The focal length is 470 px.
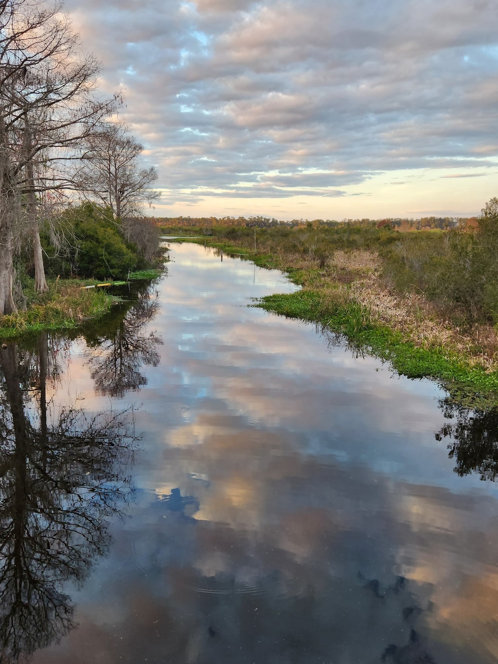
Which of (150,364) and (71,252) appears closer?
(150,364)

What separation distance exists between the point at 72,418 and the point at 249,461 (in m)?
4.41

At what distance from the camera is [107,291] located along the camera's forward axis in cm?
3223

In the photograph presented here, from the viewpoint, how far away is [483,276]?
733 inches

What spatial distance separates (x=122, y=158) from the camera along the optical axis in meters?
49.3

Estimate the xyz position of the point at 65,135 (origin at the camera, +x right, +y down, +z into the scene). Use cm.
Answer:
(-761, -811, 1994)

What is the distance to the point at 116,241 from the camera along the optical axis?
36.7 m

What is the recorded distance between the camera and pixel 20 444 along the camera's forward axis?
29.5ft

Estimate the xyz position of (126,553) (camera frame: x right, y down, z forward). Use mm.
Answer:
(-1588, 2863, 5948)

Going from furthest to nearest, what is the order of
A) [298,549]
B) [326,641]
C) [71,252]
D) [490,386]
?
1. [71,252]
2. [490,386]
3. [298,549]
4. [326,641]

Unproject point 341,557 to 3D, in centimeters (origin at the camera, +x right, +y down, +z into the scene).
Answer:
(119, 290, 590)

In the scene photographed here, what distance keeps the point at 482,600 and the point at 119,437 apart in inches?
271

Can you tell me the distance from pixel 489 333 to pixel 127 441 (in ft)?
40.5

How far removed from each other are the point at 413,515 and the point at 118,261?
3316cm

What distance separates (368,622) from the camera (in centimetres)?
485

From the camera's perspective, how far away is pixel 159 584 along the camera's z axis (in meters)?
5.36

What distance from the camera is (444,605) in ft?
16.9

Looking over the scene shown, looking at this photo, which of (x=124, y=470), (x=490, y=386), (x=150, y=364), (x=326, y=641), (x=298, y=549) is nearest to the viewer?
(x=326, y=641)

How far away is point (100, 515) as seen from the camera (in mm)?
6771

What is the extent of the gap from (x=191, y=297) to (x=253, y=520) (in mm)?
24963

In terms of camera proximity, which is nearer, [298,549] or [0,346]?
[298,549]

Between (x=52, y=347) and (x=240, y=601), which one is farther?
(x=52, y=347)

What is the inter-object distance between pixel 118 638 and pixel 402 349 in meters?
13.8
